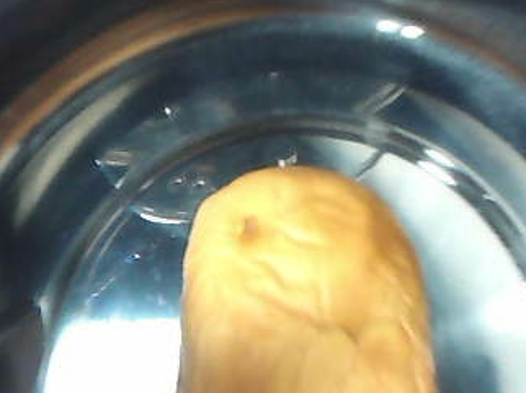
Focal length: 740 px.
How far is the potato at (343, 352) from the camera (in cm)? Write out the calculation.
Real size ≈ 4.5 cm
Endpoints: (183, 352), (430, 352)
Size in pixels = 430 - 183 = 247 px
Distance = focal length · real size / size in pixels = 740 · 4.5 / 247 = 13.5 cm
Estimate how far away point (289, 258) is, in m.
0.136
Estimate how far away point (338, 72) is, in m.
0.184
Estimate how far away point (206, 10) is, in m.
0.167
